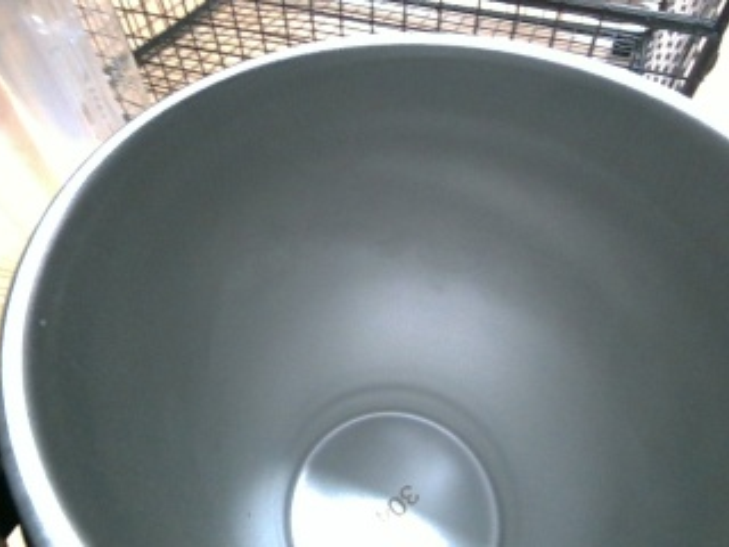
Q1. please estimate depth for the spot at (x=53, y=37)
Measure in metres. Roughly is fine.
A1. 0.15 m

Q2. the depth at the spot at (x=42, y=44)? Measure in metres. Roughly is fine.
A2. 0.14 m

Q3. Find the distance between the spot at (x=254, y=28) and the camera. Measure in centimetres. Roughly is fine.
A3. 37 cm

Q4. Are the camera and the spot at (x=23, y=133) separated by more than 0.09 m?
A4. yes

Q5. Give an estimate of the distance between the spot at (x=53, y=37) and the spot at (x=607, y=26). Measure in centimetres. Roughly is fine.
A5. 33 cm

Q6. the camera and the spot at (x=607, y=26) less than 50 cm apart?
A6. yes

